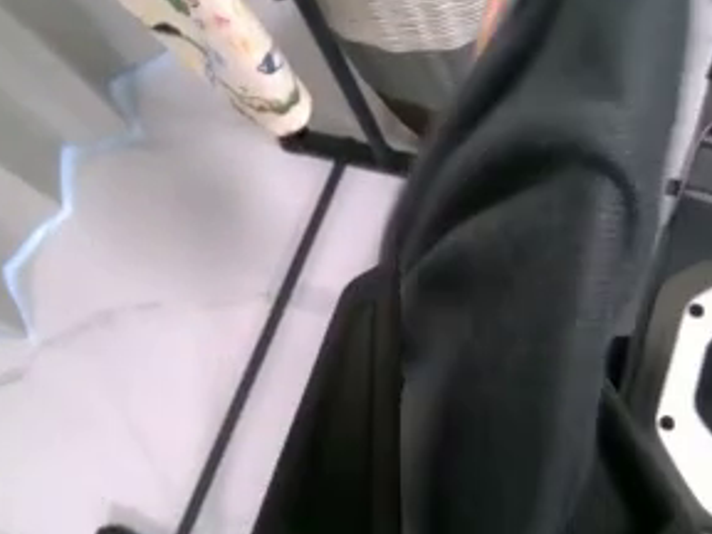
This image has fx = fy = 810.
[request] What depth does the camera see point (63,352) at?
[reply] Approx. 1.422 m.
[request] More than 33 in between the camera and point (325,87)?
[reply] Yes.
